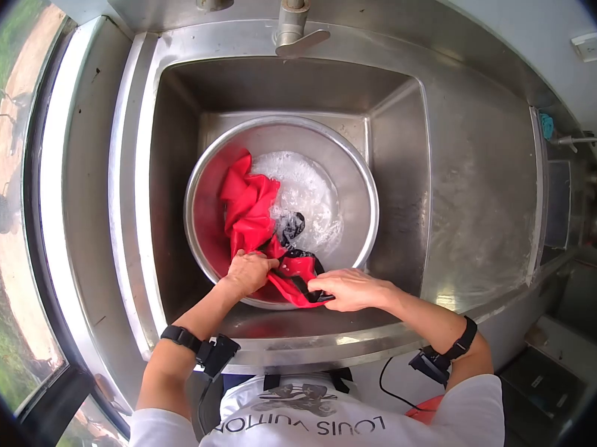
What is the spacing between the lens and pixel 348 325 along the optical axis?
16.72 inches

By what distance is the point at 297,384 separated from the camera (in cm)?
33.0

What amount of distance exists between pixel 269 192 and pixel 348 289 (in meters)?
0.34

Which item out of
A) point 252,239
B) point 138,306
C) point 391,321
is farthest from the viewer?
point 252,239

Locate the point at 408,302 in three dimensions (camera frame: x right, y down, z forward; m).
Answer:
(0.160, 0.118, 0.294)

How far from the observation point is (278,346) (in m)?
0.38

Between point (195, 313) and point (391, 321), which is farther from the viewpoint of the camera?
point (391, 321)

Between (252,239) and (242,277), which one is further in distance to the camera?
(252,239)

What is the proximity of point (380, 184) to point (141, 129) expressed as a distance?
58.1 cm

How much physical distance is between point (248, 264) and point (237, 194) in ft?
0.70

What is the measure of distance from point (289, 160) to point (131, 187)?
1.283ft

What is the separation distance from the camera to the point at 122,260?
12.34 inches

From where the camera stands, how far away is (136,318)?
0.33 metres

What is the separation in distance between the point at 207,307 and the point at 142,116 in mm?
336

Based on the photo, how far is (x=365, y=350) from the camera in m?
0.39

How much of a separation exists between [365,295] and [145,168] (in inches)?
15.95

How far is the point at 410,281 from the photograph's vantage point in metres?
0.45

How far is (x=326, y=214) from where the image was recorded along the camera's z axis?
0.61 m

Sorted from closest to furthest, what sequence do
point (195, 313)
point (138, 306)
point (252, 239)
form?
point (195, 313), point (138, 306), point (252, 239)

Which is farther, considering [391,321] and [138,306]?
[391,321]

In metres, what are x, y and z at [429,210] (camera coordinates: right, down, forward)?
(0.248, -0.021, 0.385)

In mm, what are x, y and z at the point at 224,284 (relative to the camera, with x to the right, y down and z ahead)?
(-126, 105, 365)

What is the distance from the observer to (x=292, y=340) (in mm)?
384
